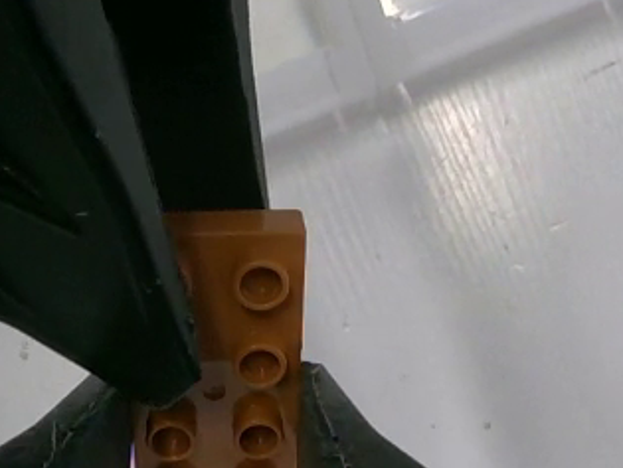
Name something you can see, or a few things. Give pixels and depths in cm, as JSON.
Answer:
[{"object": "orange-brown rectangular plastic brick", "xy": [222, 376], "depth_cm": 13.5}]

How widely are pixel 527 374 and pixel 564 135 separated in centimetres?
10.5

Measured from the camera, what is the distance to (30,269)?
4.15 inches

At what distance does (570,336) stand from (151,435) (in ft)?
0.82

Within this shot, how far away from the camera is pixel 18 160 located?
0.309ft

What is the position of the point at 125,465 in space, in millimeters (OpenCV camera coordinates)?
(-32, 40, 131)

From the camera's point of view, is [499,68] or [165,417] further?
[499,68]

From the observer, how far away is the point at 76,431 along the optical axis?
102 millimetres

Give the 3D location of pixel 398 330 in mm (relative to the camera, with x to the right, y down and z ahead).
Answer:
(38, 44, 351)

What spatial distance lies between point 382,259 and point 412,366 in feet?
0.16

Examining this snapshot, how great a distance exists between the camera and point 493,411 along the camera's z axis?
0.34 meters

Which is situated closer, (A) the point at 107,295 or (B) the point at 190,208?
(A) the point at 107,295

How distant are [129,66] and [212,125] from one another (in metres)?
0.02

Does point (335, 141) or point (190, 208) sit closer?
point (190, 208)

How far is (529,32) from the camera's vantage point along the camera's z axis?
35.3 centimetres

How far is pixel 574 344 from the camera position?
1.119 ft

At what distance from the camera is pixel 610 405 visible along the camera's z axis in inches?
13.27

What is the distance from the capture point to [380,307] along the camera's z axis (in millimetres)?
353
